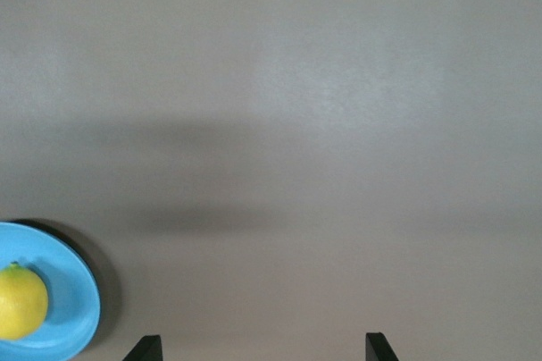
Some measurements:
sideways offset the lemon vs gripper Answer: Left 28.8 centimeters.
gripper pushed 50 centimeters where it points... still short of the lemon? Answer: No.
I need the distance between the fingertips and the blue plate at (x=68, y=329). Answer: 40.4 centimeters.
